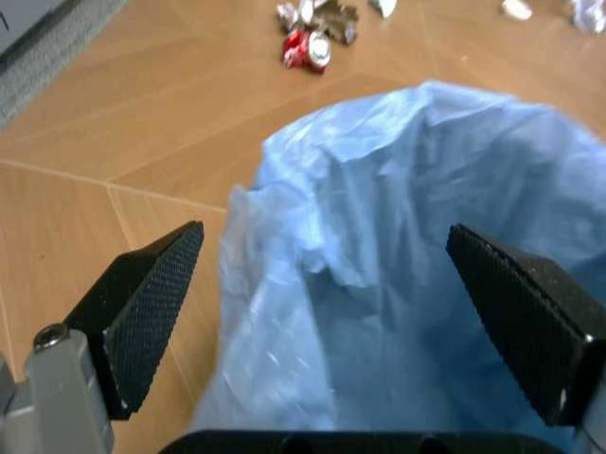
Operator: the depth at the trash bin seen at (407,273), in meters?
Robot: 0.272m.
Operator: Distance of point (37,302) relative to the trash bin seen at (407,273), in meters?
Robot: About 0.404m, straight-line.
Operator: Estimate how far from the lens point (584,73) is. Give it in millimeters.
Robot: Maybe 840mm.
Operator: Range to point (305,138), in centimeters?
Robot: The camera is 17.1cm from point (305,138).
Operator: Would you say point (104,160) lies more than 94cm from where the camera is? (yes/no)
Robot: No.
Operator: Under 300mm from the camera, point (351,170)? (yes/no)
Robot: Yes.
